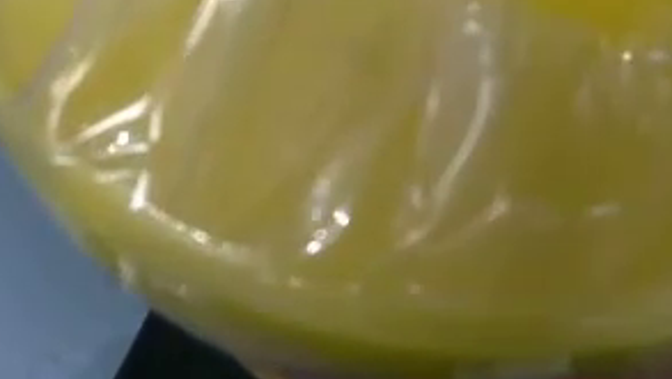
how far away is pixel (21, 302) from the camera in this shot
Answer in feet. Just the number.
4

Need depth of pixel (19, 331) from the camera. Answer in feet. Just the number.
4

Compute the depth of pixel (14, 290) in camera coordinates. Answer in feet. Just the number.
4

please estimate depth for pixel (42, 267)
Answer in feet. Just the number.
4

